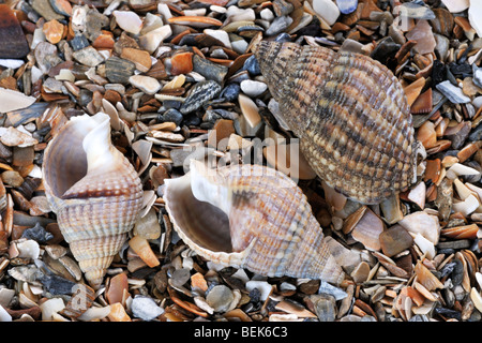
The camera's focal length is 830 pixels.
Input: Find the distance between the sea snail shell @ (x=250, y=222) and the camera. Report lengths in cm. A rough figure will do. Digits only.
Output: 11
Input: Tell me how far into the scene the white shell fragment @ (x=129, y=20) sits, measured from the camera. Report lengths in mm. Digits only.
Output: 118
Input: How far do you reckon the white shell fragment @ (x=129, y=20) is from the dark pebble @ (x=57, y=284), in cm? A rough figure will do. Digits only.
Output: 4
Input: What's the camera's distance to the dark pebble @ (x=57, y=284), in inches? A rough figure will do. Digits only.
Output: 4
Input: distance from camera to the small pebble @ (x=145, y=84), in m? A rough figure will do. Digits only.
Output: 0.12
